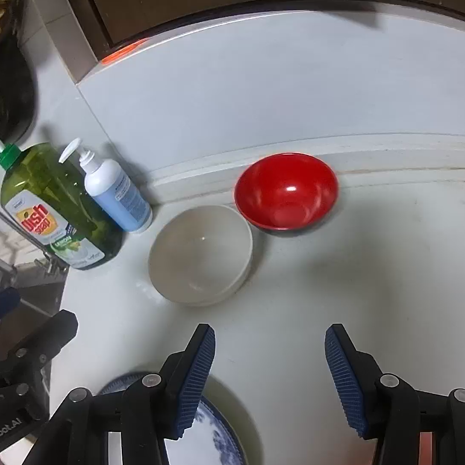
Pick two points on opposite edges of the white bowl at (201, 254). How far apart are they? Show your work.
Real span ≈ 12.8 cm
Opposite edges: (162, 296), (242, 216)
Span in the image = √((242 − 162)² + (296 − 216)²) = 113 px
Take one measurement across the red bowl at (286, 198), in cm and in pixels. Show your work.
Real span ≈ 10.2 cm
Opposite edges: (284, 153), (287, 231)
Span in the image = √((287 − 284)² + (231 − 153)²) = 78 px
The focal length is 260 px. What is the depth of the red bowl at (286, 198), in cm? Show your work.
Depth = focal length × real span ÷ span in the image = 260 × 10.2 ÷ 78 = 34.0 cm
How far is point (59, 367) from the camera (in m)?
0.29
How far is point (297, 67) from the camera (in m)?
0.24
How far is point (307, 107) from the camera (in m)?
0.29
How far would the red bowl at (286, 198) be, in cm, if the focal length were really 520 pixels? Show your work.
Depth = focal length × real span ÷ span in the image = 520 × 10.2 ÷ 78 = 68.0 cm
